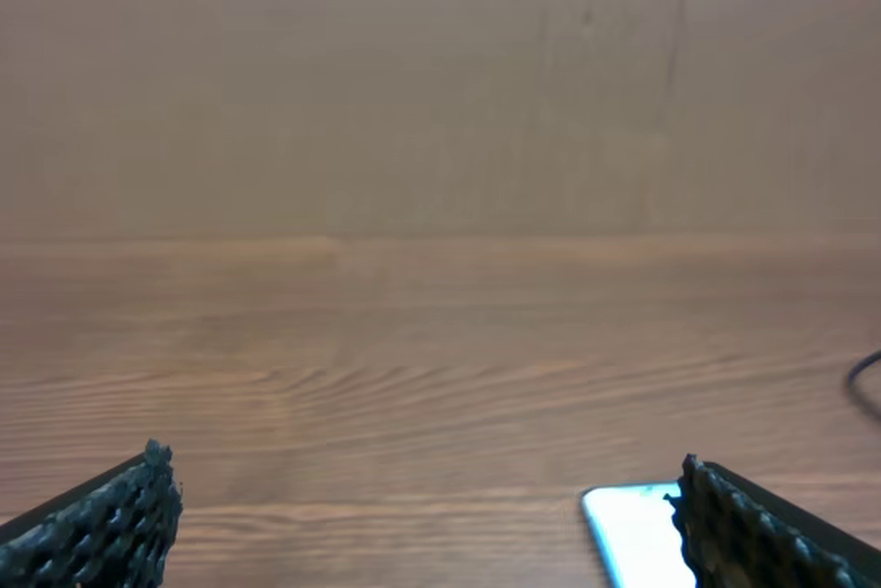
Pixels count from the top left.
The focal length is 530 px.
Prompt: how far in front of the tool tip is the phone at x=628, y=512, along the approach
(Unit: centimetres) Answer in a sentence.
Response: Moving straight along its axis, the tool tip reaches the level of the phone at x=628, y=512 after 13.1 cm.

Prompt: From the wrist cam's point of view, where is the phone at x=628, y=512 relative to the gripper's aim, horizontally and vertically, in centimetres? Answer in a sentence.
Response: The gripper is lined up with the phone at x=628, y=512 once it moves 10.5 cm to the right and 15.6 cm down.

